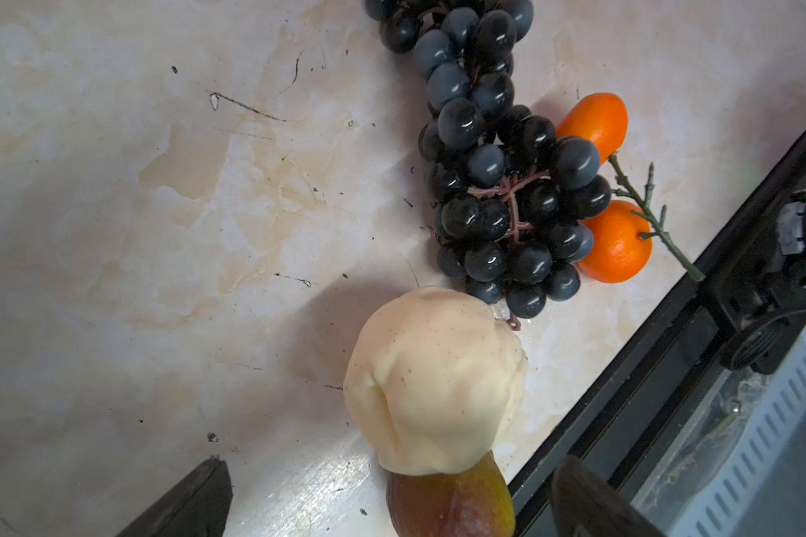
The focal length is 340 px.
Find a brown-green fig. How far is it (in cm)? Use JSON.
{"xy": [451, 512], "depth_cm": 12.7}
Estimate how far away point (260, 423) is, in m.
0.156
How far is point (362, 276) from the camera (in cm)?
17.3
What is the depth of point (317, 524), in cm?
15.9
